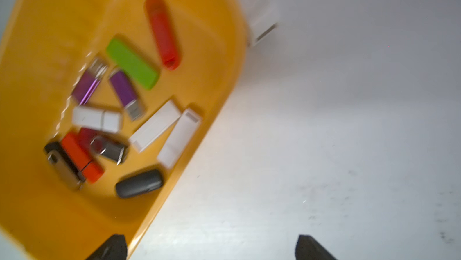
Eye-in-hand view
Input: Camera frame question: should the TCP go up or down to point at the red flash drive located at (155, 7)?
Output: up
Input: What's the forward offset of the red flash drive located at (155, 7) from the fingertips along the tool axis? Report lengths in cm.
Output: 13.8
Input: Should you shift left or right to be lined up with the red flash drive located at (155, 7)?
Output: left
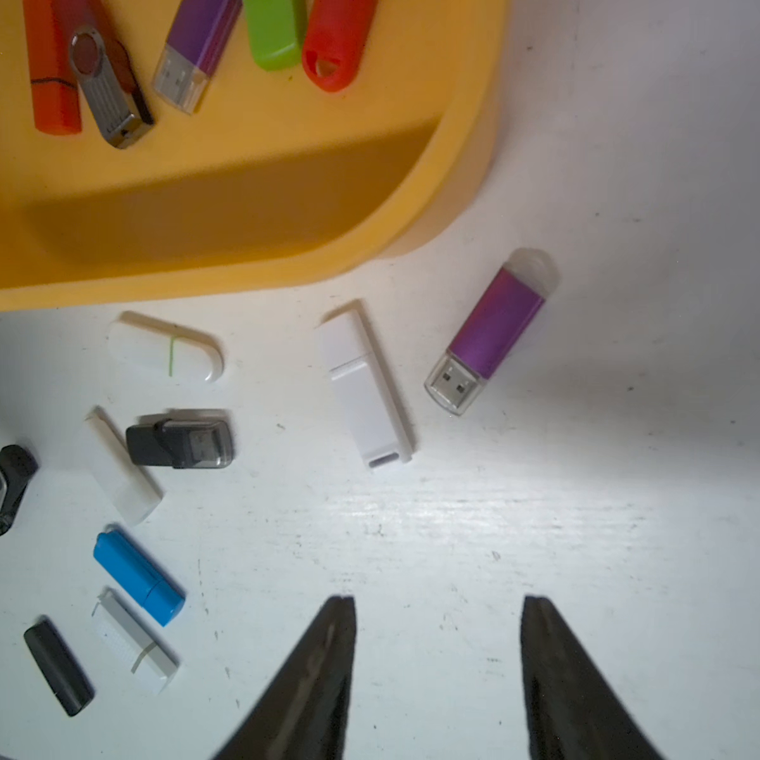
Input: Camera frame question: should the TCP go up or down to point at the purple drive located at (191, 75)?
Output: up
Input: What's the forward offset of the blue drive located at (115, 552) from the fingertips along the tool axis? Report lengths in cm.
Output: 8.4
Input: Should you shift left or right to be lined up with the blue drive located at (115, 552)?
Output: left
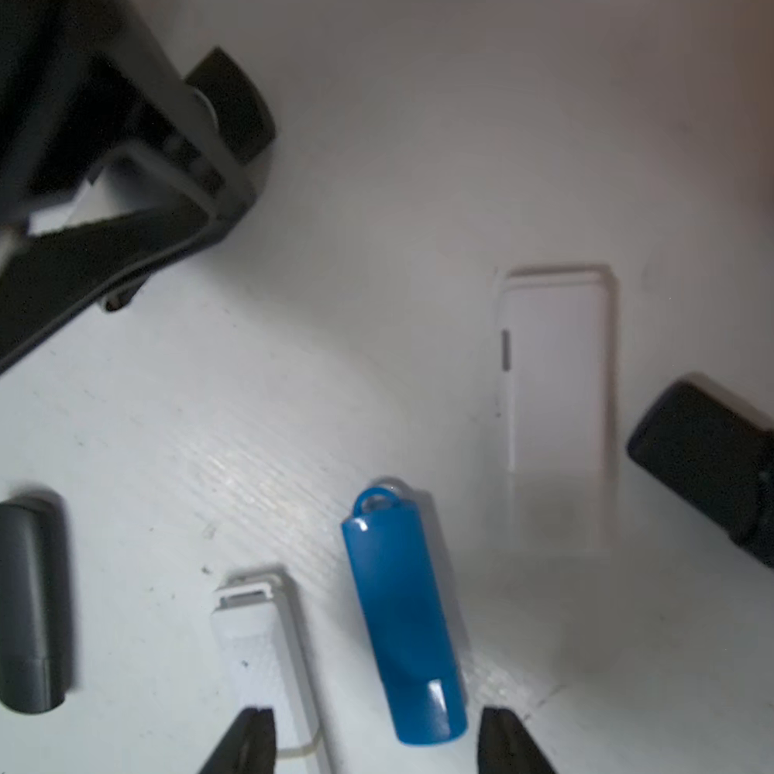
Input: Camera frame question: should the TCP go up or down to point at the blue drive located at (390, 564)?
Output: up
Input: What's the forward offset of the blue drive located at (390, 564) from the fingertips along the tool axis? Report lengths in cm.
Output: 2.6
